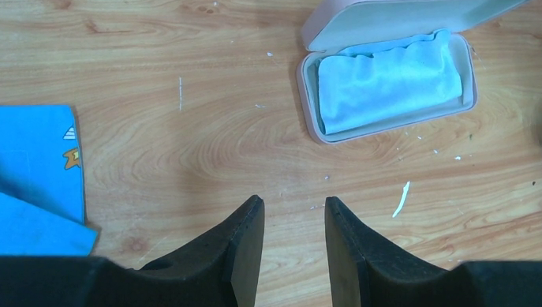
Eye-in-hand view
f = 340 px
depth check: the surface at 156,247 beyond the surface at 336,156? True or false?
false
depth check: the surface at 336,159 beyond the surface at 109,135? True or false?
true
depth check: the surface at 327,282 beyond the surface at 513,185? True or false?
false
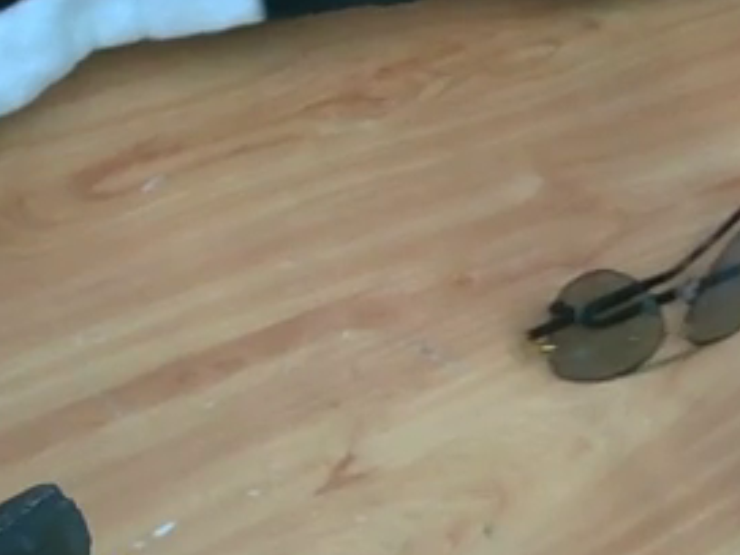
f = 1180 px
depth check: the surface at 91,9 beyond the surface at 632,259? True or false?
false
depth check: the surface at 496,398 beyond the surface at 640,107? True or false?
false
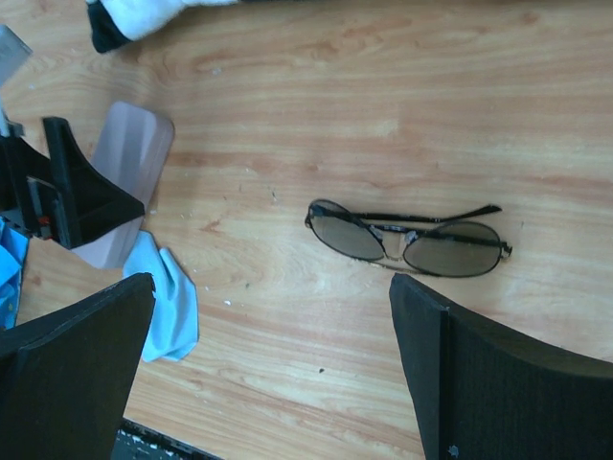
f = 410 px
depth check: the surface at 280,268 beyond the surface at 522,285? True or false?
true
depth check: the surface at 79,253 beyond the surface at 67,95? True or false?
false
